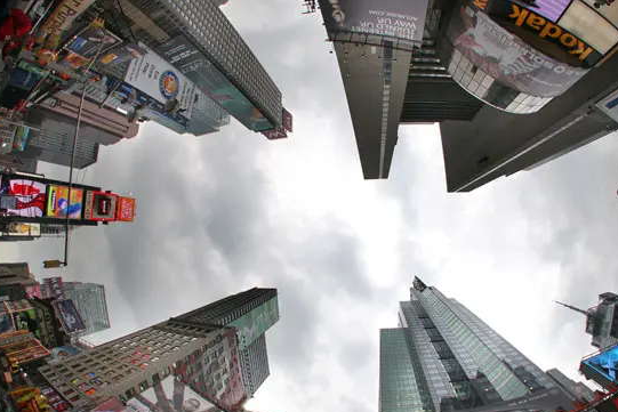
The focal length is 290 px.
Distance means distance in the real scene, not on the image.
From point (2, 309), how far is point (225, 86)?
49.2 m

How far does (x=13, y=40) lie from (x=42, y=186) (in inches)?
595

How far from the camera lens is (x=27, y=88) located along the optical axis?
22912mm

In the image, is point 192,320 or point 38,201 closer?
point 38,201

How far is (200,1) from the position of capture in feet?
207

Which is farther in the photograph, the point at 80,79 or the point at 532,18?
the point at 80,79

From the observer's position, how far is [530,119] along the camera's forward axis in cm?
2381

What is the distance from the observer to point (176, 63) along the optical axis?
2128 inches

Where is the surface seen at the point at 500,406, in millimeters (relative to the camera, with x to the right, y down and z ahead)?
(20063, 20948, 27006)

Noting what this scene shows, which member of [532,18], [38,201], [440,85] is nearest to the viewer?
[532,18]

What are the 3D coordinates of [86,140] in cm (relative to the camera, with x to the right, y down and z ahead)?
(-4659, -1328, 6670)

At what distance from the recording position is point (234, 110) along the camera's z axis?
237ft

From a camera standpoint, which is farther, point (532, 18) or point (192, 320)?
point (192, 320)

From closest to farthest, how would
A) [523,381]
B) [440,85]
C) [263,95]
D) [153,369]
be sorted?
[440,85], [153,369], [523,381], [263,95]

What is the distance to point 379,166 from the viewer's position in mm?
48735

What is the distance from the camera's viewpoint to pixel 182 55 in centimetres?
5484

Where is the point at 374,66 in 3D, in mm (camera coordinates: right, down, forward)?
(5150, -10505, 22744)

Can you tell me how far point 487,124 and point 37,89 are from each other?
126 feet

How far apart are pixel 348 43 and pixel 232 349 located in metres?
60.3

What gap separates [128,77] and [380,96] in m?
24.8

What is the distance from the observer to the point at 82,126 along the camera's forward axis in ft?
190

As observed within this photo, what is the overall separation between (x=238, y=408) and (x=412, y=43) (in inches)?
2312

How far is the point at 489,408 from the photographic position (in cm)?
2741
